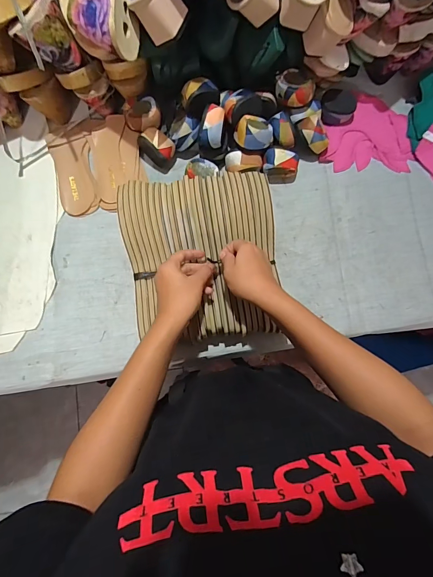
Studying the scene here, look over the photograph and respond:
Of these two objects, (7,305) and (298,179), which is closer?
(7,305)

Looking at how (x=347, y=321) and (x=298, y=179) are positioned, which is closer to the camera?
(x=347, y=321)

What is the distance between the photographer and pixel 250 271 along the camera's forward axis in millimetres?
414

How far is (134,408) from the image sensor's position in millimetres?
350

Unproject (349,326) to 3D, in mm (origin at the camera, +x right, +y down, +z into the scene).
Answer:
(217, 63, 543)

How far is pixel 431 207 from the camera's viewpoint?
588 mm

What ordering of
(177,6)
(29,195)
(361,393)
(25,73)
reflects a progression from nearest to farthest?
1. (361,393)
2. (177,6)
3. (25,73)
4. (29,195)

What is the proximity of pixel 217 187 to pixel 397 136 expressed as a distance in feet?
1.192

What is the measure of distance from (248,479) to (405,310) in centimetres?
47.3

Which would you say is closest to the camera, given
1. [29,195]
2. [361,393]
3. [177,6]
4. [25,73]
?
[361,393]

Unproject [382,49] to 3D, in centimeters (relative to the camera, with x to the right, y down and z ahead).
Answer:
(26.4, -38.2, 53.2)

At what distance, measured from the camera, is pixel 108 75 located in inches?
20.67

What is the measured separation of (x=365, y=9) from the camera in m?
0.466

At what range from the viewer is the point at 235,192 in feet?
1.633

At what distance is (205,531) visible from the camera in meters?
0.162

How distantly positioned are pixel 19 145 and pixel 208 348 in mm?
486

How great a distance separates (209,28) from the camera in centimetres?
49.3

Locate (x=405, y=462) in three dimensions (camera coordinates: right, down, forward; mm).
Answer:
(106, 97, 187)

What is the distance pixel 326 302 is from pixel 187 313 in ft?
0.881

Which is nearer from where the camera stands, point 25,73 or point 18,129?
point 25,73

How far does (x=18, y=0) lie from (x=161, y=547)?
1.982 feet

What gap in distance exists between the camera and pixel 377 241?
576 mm

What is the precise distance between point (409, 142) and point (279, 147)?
23.8 centimetres
